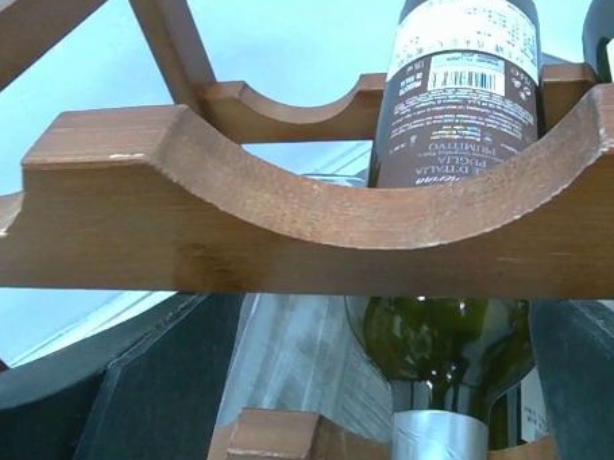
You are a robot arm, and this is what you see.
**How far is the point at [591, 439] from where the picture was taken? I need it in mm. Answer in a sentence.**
The range from the camera to the point at [591, 439] is 99 mm.

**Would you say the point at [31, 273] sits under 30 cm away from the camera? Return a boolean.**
True

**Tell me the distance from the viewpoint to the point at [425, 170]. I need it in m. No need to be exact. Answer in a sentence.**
The z-distance from the camera to the point at [425, 170] is 0.19 m.

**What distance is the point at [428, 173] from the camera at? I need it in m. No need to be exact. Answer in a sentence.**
The distance from the camera to the point at [428, 173] is 0.19 m.

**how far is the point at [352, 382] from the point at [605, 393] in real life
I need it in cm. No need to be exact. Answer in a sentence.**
The point at [605, 393] and the point at [352, 382] sit about 26 cm from each other.

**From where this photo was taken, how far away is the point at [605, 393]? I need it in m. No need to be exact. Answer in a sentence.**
Relative to the camera, the point at [605, 393] sits at a depth of 0.09 m.

